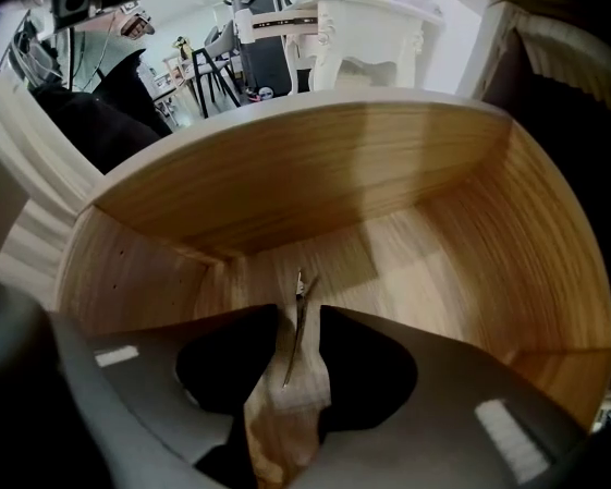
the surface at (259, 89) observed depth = 118.6 centimetres.
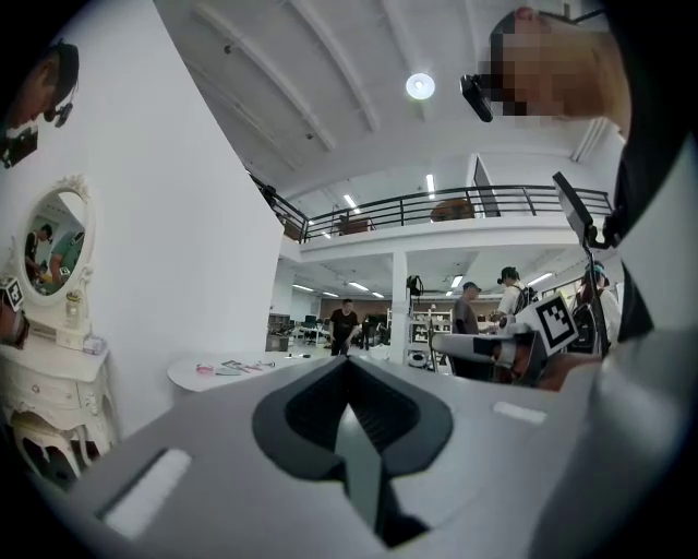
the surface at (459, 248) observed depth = 250.0 centimetres.
